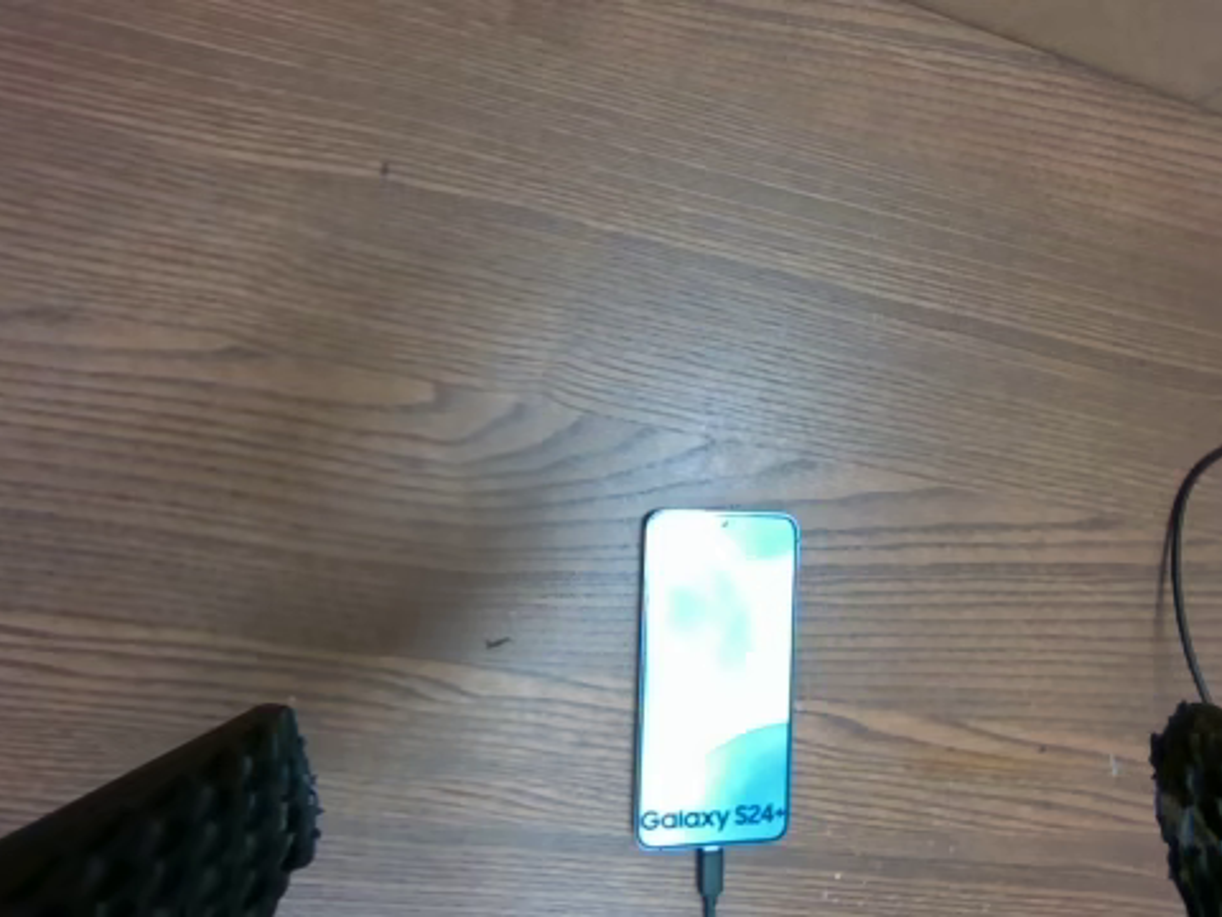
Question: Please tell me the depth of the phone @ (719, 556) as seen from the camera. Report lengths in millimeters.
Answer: 392

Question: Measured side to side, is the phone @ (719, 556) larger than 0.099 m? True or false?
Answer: False

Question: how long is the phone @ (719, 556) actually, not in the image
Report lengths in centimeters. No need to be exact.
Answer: 16

